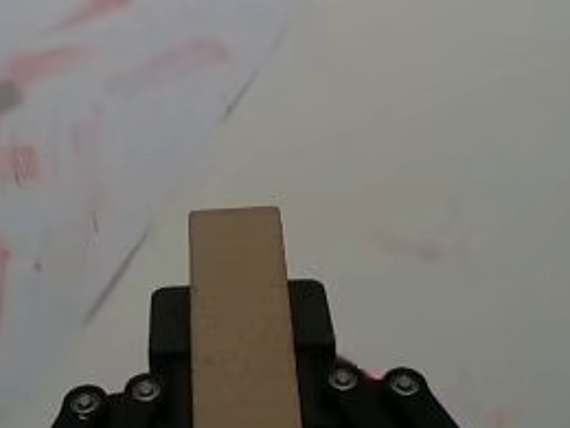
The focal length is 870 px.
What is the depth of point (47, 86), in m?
0.28
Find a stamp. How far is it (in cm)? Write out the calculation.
Position in the image: (237, 273)
Edge pixels: (192, 351), (295, 344)
Size in pixels = sqrt((295 - 192)**2 + (351 - 344)**2) = 103 px
Real size ~ 1.8 cm
Distance from the camera = focal length * real size / size in pixels = 870 * 1.8 / 103 = 15.2 cm
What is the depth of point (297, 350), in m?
0.15
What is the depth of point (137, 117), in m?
0.27
